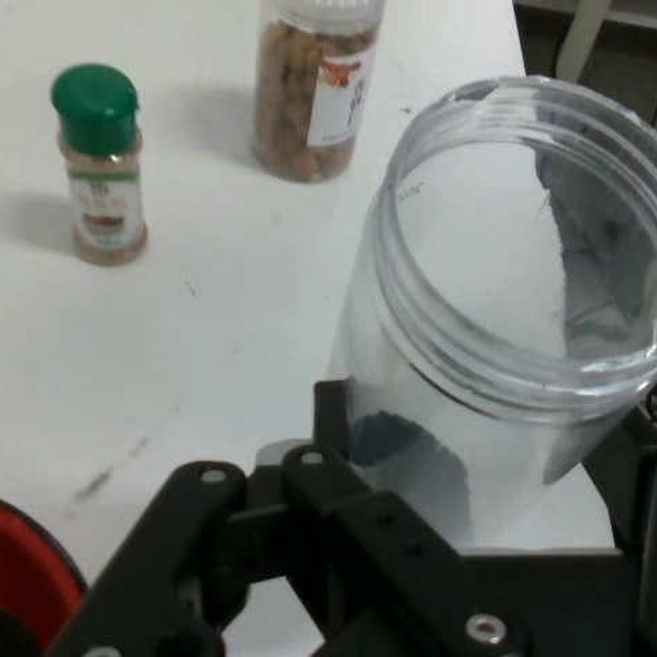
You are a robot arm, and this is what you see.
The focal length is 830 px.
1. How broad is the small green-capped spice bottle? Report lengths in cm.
3.2 cm.
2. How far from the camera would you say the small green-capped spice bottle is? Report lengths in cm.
35.8 cm.
